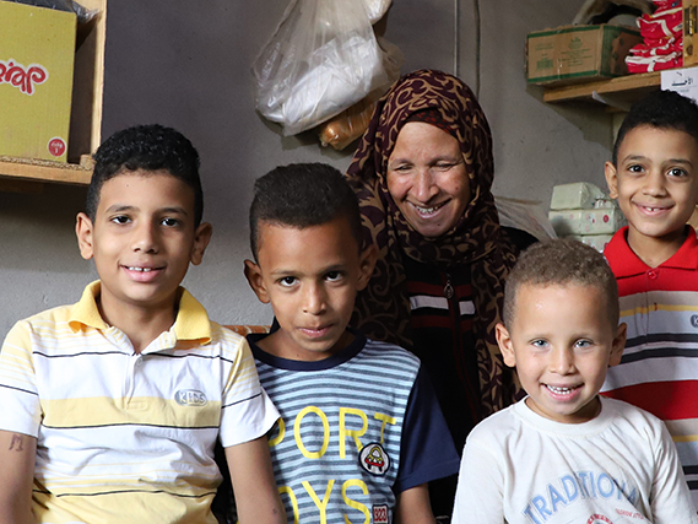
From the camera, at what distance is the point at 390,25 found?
304 centimetres

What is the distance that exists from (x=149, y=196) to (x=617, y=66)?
222 cm

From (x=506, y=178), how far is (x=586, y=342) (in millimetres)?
1988

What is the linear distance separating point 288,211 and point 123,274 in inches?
9.8

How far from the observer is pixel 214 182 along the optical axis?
2684 mm

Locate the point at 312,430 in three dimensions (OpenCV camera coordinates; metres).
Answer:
(-0.05, 0.23, 1.44)

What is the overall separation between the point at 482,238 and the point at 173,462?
728mm

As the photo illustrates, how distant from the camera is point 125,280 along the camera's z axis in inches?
54.1

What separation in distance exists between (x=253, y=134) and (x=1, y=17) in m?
0.87

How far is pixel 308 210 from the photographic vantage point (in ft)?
4.79

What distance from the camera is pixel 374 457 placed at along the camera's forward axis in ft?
4.76

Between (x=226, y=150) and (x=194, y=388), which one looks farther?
(x=226, y=150)

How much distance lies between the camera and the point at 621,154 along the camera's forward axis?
5.63ft

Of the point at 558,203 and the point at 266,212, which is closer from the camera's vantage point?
the point at 266,212

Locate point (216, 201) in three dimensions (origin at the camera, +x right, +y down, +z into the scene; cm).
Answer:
(-35, -16, 269)

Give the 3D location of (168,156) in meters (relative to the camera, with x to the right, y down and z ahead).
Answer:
(-0.25, -0.15, 1.45)

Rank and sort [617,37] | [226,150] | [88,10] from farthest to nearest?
1. [617,37]
2. [226,150]
3. [88,10]

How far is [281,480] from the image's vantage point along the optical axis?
1.43 metres

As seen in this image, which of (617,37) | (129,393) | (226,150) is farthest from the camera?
(617,37)

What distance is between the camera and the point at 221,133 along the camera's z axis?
8.86 ft

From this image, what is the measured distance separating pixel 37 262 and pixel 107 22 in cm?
58

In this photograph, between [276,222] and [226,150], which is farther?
[226,150]

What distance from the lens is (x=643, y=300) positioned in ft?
5.45
